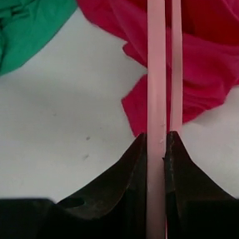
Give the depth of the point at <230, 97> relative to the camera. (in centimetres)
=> 43.6 cm
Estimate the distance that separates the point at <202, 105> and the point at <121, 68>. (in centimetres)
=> 16.1 cm
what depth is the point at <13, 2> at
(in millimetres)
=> 582 mm
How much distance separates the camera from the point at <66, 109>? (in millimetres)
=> 517 mm
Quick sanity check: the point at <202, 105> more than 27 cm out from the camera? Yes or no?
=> yes
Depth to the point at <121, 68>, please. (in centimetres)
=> 50.8 cm
